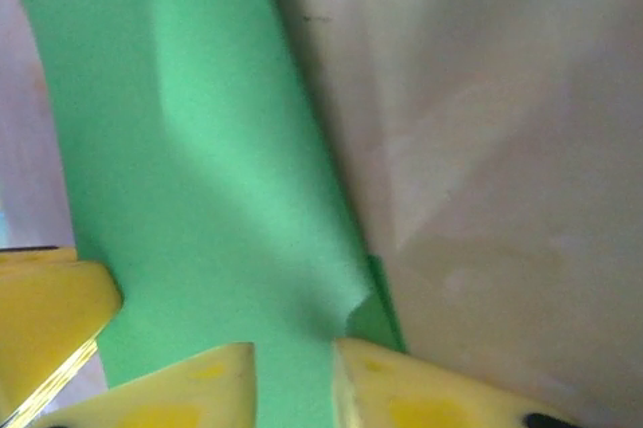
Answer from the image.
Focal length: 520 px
fingertips to the green paper at 203,185, forward component along the approach axis only? No need to be exact. About 25mm.
Find the gripper-frame vertical offset from the pointing axis to the green paper at 203,185. No need to be exact. Estimate: 23mm up.
Sideways, where's the green paper at 203,185 compared to the fingertips? No need to be exact. That's 18mm to the left.
